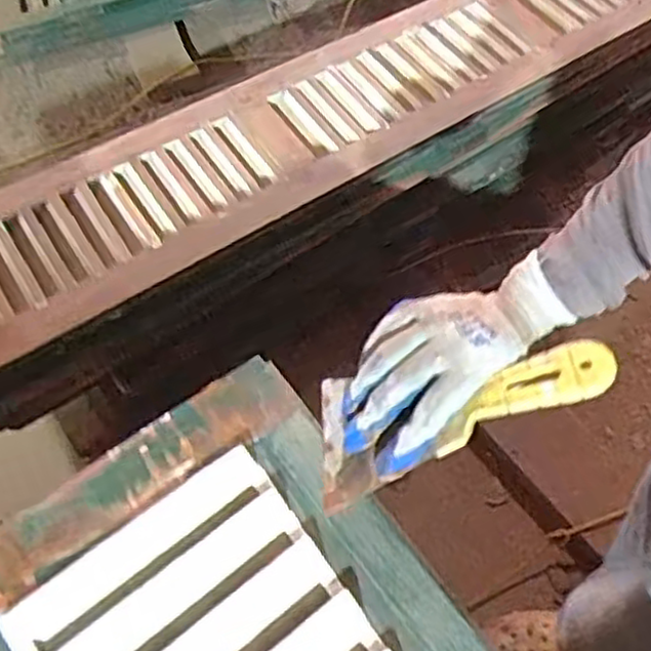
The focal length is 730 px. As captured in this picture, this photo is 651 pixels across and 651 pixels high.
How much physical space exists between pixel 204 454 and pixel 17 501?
973 millimetres

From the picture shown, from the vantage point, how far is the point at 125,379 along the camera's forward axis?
1.240 metres

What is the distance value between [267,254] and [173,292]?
142 millimetres

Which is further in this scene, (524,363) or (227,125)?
(227,125)

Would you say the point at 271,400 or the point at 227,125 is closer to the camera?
the point at 271,400

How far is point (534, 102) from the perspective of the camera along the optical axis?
1.198 meters

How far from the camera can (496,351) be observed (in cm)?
46.2

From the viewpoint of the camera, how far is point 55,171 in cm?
110.2

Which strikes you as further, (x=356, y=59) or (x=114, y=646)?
(x=356, y=59)

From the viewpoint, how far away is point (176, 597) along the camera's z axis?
1.644 feet

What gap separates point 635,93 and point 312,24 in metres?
0.861

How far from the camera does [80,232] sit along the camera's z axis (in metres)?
1.082

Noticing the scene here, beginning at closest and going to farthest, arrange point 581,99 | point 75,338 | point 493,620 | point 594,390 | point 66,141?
point 594,390 < point 75,338 < point 493,620 < point 581,99 < point 66,141

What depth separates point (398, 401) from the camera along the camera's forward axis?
475 millimetres

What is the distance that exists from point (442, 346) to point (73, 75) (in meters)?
1.730

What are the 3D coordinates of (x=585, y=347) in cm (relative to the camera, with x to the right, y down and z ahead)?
(16.8, 1.4, 45.4)

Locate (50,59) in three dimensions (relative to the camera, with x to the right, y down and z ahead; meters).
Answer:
(-0.675, -0.665, 1.862)

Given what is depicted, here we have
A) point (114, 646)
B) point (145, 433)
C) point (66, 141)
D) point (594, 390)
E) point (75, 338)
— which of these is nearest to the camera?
point (594, 390)

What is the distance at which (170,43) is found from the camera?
188.6cm

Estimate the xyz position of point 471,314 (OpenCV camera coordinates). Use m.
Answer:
(0.099, -0.008, 0.483)

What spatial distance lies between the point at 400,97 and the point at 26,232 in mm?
591

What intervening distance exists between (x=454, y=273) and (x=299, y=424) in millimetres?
982

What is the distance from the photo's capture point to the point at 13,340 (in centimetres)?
99.9
